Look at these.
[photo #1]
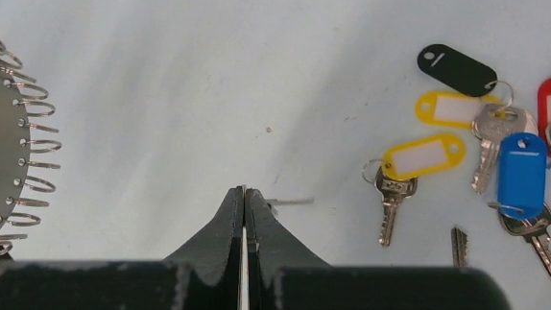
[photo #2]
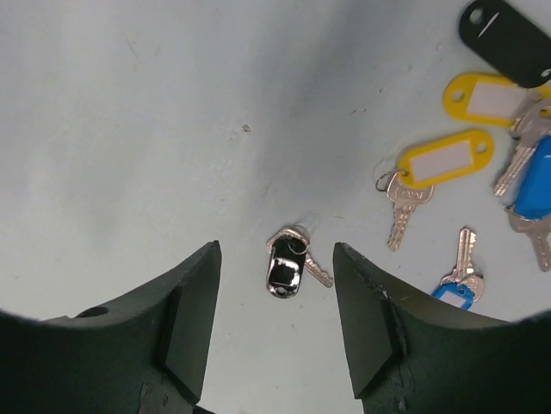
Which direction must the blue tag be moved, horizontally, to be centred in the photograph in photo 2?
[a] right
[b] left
b
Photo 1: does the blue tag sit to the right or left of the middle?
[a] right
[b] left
a
